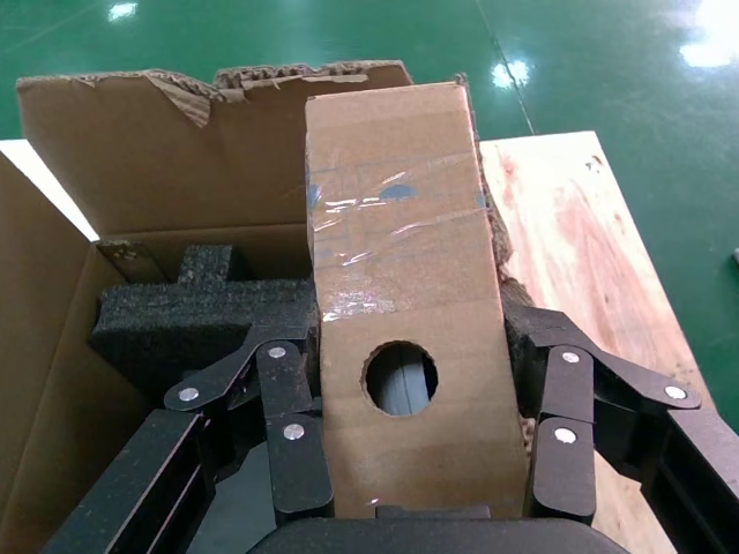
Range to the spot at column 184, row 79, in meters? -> It's 0.293 m away.
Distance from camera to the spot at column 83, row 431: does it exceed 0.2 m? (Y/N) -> Y
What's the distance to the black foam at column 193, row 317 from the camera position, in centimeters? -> About 37.1 cm from the camera.
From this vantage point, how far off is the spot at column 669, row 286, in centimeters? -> Maybe 111.8 cm.
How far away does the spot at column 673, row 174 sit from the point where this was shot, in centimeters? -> Approximately 126.8 cm.
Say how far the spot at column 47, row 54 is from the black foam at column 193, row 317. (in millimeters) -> Looks like 1736 mm.
